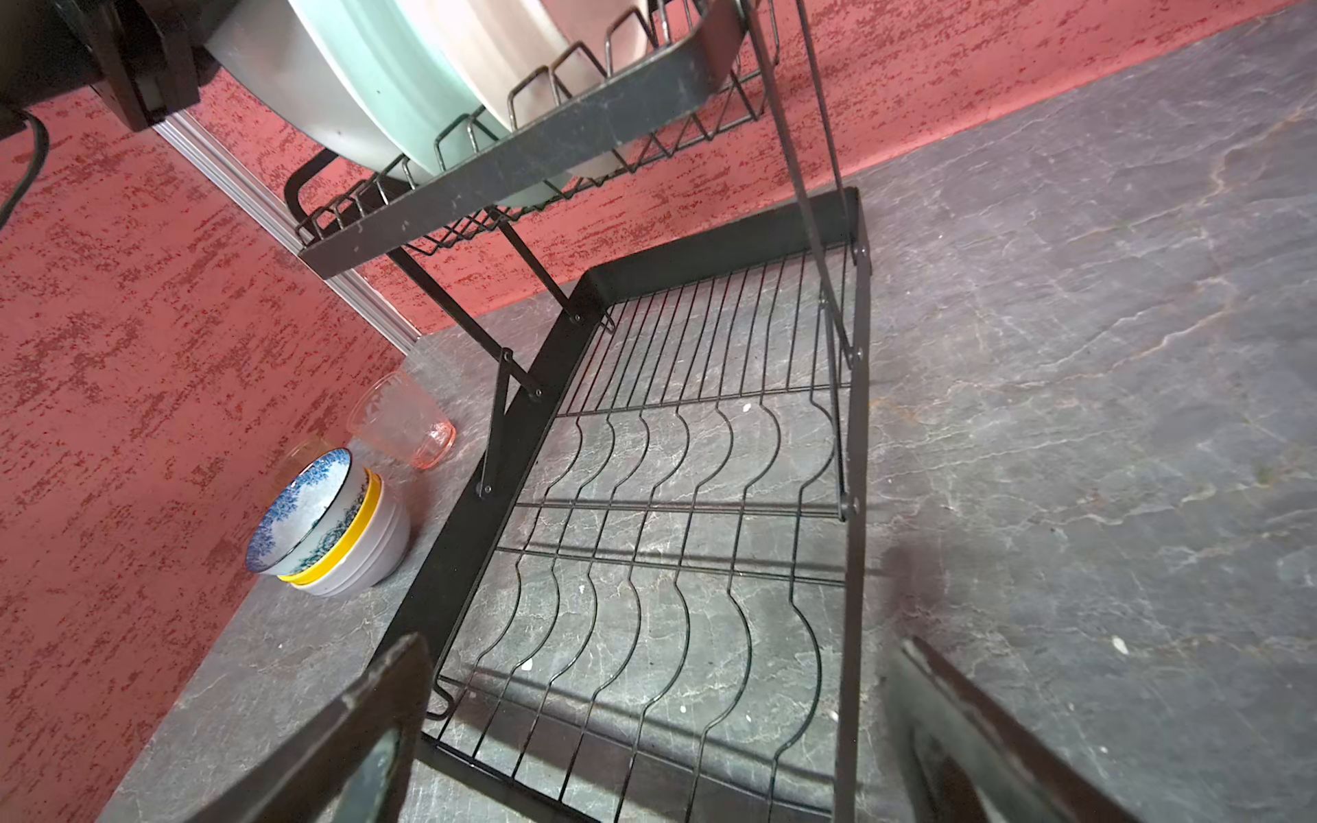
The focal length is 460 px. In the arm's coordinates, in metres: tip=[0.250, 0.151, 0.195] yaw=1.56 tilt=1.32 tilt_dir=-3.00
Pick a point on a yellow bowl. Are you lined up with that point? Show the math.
Yellow bowl: at (359, 524)
Going straight down, the gripper lands at: (848, 797)
Gap right in the image ≈ -0.352 m
Gap up in the image ≈ 0.198 m
Image right, in the arm's axes = (cos(yaw), sin(yaw)) = (cos(1.56), sin(1.56)) = (0.011, 1.000)
Image up, in the arm's axes = (-sin(yaw), cos(yaw)) = (-1.000, 0.011)
Move = gap right × image right + gap up × image up = -0.352 × (0.011, 1.000) + 0.198 × (-1.000, 0.011) = (-0.202, -0.350) m
Goal = tip + move = (0.250, 0.151) + (-0.202, -0.350) = (0.048, -0.199) m
Distance to move = √((-0.202)² + (-0.350)²) = 0.404 m
Lined up (within 0.02 m)? 0.404 ≥ 0.02, so no
